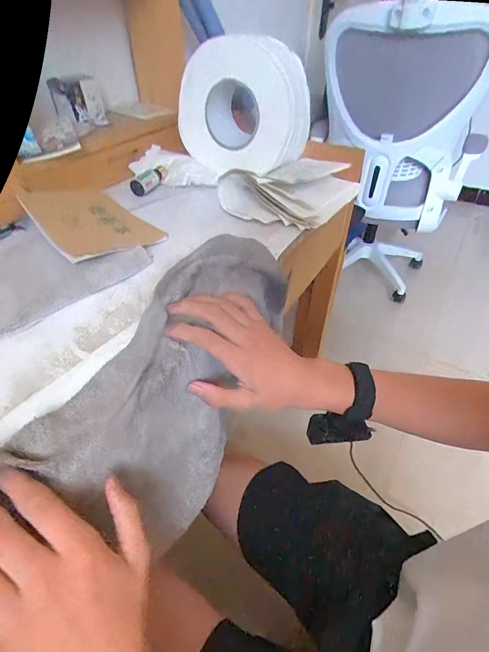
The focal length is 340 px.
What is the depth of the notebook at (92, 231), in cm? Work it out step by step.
Edge pixels: (16, 195), (167, 237)
Real size ≈ 21.7 cm
Apparent size = √((167 − 16)² + (237 − 195)²) = 157 px
Distance = focal length × real size ÷ apparent size = 340 × 21.7 ÷ 157 = 47.0 cm
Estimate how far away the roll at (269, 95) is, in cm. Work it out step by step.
Edge pixels: (243, 34), (243, 171)
Real size ≈ 23.9 cm
Apparent size = 171 − 34 = 137 px
Distance = focal length × real size ÷ apparent size = 340 × 23.9 ÷ 137 = 59.3 cm
